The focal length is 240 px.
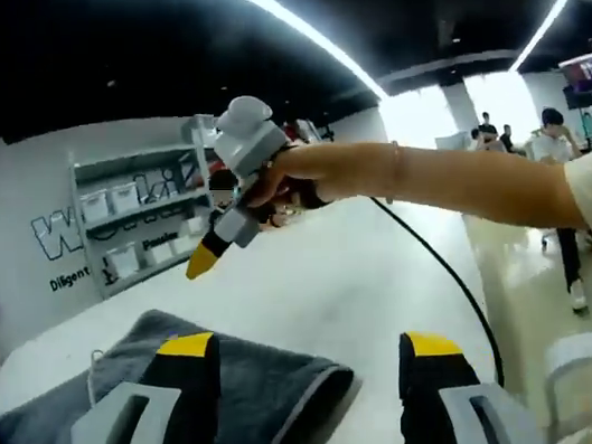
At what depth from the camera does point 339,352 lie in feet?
0.602

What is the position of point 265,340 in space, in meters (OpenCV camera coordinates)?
(-0.035, 0.131, 0.239)

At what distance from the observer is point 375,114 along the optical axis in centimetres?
522.2

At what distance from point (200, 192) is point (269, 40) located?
78.56 inches

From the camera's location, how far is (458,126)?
13.764 ft

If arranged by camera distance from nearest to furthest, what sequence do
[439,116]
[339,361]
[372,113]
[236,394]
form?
[236,394] < [339,361] < [439,116] < [372,113]

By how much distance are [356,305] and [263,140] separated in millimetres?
205

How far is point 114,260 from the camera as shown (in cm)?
170.4

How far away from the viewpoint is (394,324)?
0.194 m

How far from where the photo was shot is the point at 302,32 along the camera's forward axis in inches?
75.31

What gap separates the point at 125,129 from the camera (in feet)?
7.545

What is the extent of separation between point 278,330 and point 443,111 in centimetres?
595.8

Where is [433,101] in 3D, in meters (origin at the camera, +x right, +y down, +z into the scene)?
(3.178, -2.891, 4.370)

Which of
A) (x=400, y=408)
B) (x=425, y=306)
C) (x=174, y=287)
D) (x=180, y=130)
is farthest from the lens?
(x=180, y=130)

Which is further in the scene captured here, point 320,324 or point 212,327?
point 212,327

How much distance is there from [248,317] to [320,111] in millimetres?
5490

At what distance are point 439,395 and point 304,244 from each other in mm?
613

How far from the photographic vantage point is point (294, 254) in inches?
23.24

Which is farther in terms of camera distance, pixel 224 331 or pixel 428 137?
pixel 428 137

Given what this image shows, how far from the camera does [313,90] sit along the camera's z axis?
3.988 meters

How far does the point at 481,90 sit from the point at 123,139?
6.856m

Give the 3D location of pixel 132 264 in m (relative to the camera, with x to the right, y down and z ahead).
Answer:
(-1.576, 0.386, 1.864)

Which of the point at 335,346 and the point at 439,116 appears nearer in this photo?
the point at 335,346
